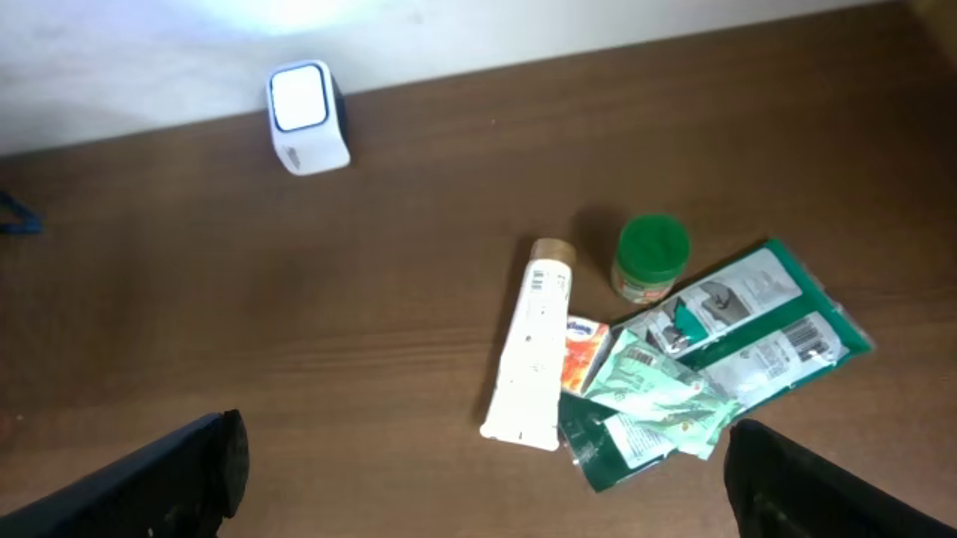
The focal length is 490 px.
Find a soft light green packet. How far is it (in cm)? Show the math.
Position in the image: (646, 386)
Edge pixels: (647, 426), (684, 366)
Span in pixels = sqrt((684 - 647)^2 + (426 - 366)^2) = 70 px
Physical span: about 6.6 cm
Depth = focal length * physical span / span in pixels = 490 * 6.6 / 70 = 46.2 cm
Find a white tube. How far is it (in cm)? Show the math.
Position in the image: (524, 410)
Edge pixels: (518, 442), (561, 240)
Span in pixels = sqrt((561 - 518)^2 + (442 - 240)^2) = 207 px
Physical span: about 20.9 cm
Depth = focal length * physical span / span in pixels = 490 * 20.9 / 207 = 49.5 cm
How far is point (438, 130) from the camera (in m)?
0.670
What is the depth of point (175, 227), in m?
0.667
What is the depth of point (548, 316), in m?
0.487
